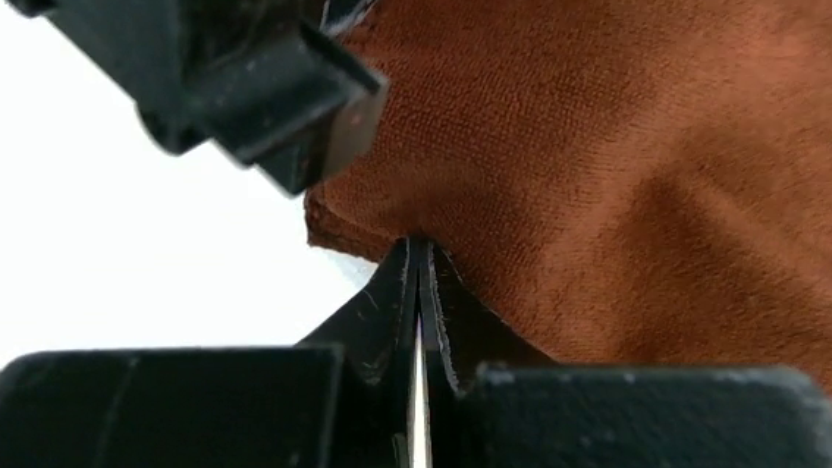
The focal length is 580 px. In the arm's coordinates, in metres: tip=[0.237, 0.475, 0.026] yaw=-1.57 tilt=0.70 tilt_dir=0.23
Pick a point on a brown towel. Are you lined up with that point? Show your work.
Brown towel: pixel (625, 41)
Where the gripper would land if it went straight down: (425, 243)
Gap right in the picture ≈ 0.048 m
Gap up in the picture ≈ 0.052 m
Picture right, in the arm's axes = (cos(yaw), sin(yaw)) = (cos(-1.57), sin(-1.57)) = (0.001, -1.000)
Picture up, in the arm's axes = (-sin(yaw), cos(yaw)) = (1.000, 0.001)
Move = gap right * picture right + gap up * picture up = 0.048 * (0.001, -1.000) + 0.052 * (1.000, 0.001) = (0.052, -0.048) m
Goal = tip + move = (0.237, 0.475) + (0.052, -0.048) = (0.289, 0.427) m
Distance to move = sqrt(0.052^2 + (-0.048)^2) = 0.071 m
Lined up (within 0.02 m)? 0.071 >= 0.02, so no
